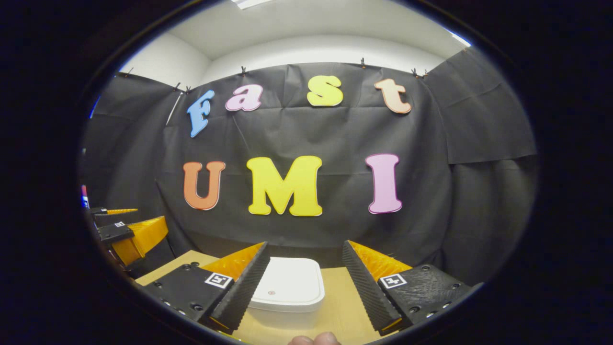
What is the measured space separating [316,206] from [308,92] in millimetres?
685

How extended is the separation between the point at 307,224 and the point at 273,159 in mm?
368

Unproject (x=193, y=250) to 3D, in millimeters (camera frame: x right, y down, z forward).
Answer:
(-723, 523, 654)

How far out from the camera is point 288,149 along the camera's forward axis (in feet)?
2.29

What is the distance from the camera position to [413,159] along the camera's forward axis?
602mm

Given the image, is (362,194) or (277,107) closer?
(362,194)

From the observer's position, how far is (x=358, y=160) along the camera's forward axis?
25.92 inches

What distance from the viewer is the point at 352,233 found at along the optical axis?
2.067 feet

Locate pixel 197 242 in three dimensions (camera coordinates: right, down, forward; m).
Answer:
(-0.650, 0.432, 0.647)

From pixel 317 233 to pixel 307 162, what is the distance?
14.47 inches

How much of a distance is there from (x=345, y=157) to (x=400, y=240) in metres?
0.56

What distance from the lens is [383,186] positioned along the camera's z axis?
0.61m

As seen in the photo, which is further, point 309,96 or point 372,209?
point 309,96

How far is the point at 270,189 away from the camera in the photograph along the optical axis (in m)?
0.67

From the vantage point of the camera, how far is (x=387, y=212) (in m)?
0.61

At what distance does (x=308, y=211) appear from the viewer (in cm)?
65.5

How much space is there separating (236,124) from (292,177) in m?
0.45

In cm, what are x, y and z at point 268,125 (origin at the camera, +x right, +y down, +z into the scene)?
(-19.8, -30.4, 72.3)

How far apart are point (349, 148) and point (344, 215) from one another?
34.2cm

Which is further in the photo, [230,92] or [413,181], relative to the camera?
[230,92]

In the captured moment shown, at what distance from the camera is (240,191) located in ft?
2.24
